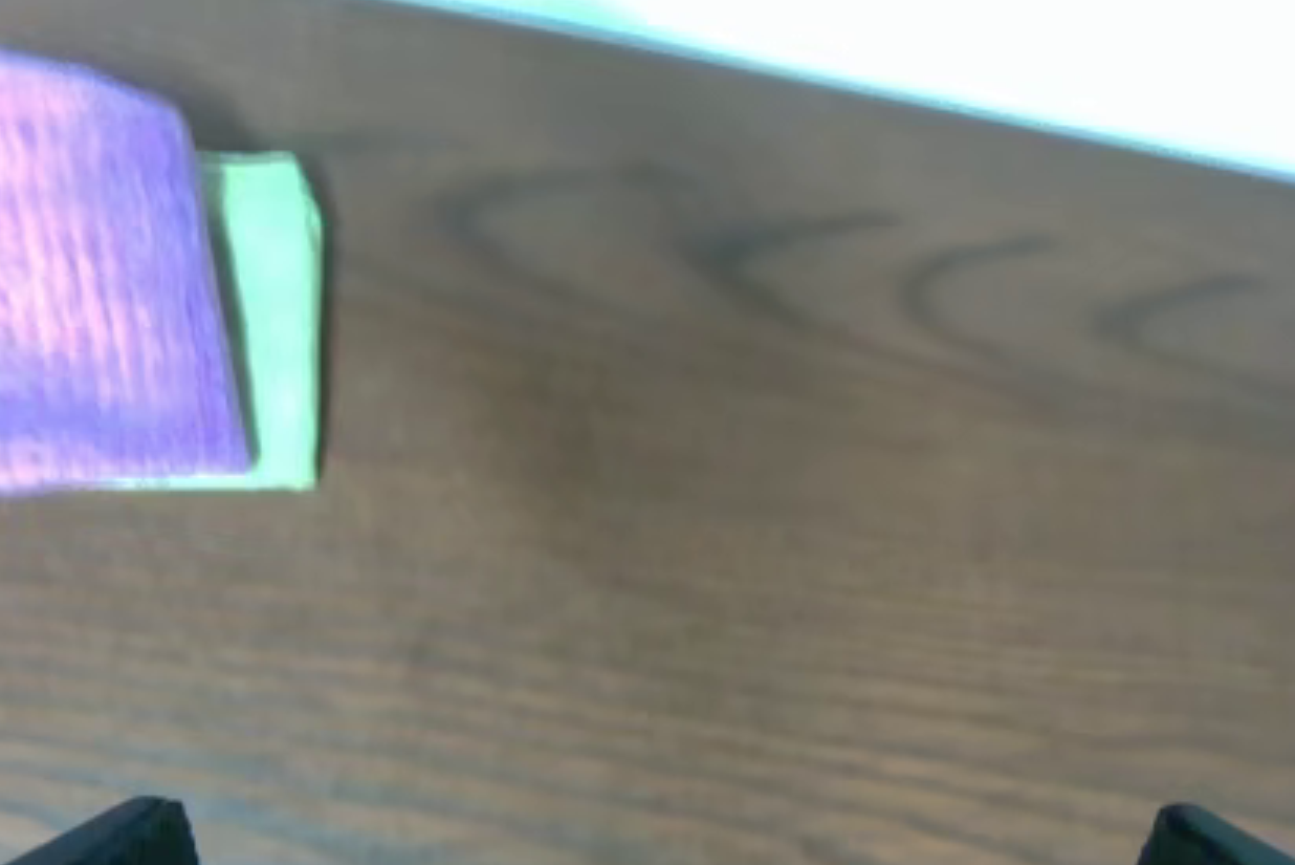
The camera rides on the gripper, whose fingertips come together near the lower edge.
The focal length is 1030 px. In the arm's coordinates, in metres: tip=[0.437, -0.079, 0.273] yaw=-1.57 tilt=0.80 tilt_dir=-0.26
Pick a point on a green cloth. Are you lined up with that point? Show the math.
Green cloth: pixel (265, 237)
Going straight down, the gripper lands at: (438, 821)
Gap right in the picture ≈ -0.077 m
Gap up in the picture ≈ 0.195 m
Picture right, in the arm's axes = (cos(yaw), sin(yaw)) = (cos(-1.57), sin(-1.57)) = (0.001, -1.000)
Picture up, in the arm's axes = (-sin(yaw), cos(yaw)) = (1.000, 0.001)
Move = gap right * picture right + gap up * picture up = -0.077 * (0.001, -1.000) + 0.195 * (1.000, 0.001) = (0.195, 0.077) m
Target = tip + move = (0.437, -0.079) + (0.195, 0.077) = (0.632, -0.002) m
Length of the move = sqrt(0.195^2 + 0.077^2) = 0.210 m
Lined up (within 0.02 m)? 0.210 >= 0.02, so no
